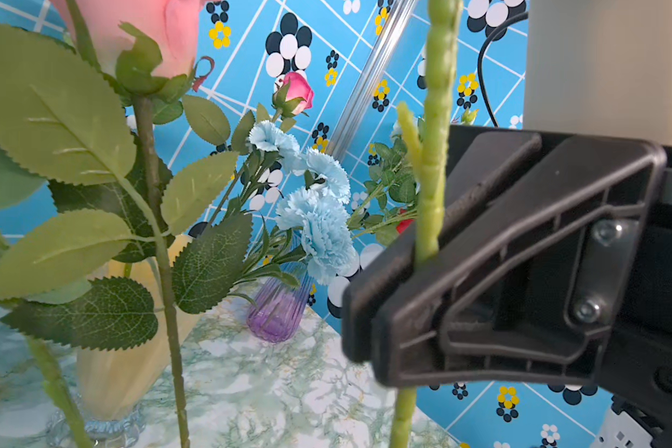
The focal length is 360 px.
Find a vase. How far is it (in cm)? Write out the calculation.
Pixel: (277, 310)
Edge pixels: (258, 292), (304, 310)
Apparent span = √((304 − 258)² + (310 − 292)²) = 49 px
Real span ≈ 9.6 cm
Distance from the camera = focal length × real span / apparent span = 360 × 9.6 / 49 = 70.5 cm
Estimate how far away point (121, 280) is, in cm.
16.2
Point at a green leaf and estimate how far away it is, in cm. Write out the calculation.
Pixel: (50, 105)
Edge pixels: (6, 152), (72, 53)
Apparent span = √((72 − 6)² + (152 − 53)²) = 119 px
Real span ≈ 3.4 cm
Distance from the camera = focal length × real span / apparent span = 360 × 3.4 / 119 = 10.3 cm
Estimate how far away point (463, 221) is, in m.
0.083
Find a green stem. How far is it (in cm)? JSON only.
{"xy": [144, 105], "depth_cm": 14.9}
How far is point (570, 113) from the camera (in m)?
0.115
